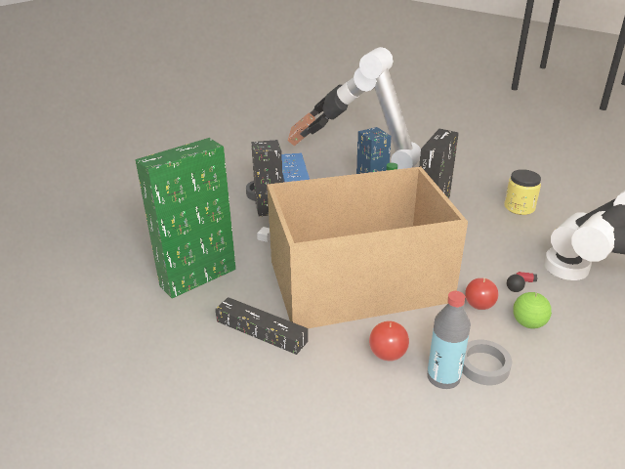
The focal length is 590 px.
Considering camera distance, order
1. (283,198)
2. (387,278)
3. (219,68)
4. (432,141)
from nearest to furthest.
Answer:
1. (387,278)
2. (283,198)
3. (432,141)
4. (219,68)

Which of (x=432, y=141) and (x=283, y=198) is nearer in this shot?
(x=283, y=198)

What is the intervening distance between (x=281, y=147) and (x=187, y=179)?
825mm

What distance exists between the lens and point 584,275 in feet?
4.58

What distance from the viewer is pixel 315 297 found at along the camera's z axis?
123.3 centimetres

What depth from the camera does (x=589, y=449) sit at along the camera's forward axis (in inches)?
39.51

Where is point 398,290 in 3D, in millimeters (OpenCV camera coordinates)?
(189, 123, 1279)

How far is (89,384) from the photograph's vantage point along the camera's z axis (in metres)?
1.16

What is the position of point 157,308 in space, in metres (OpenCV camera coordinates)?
(-0.344, 0.164, 1.340)

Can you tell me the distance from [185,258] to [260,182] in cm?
35.7

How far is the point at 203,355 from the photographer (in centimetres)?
121.5

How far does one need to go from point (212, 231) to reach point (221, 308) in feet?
0.61

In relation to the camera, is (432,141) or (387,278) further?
(432,141)

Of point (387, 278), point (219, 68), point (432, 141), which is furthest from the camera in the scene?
point (219, 68)

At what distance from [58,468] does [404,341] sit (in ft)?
2.12

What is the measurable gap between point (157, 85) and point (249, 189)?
105.8 cm

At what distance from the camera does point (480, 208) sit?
1689mm

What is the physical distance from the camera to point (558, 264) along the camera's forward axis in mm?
1400

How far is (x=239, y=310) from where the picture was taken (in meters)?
1.27

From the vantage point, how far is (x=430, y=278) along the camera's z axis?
1283 mm

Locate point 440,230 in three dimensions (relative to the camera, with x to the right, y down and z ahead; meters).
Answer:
(0.268, -0.009, 1.215)

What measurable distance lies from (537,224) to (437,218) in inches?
17.04
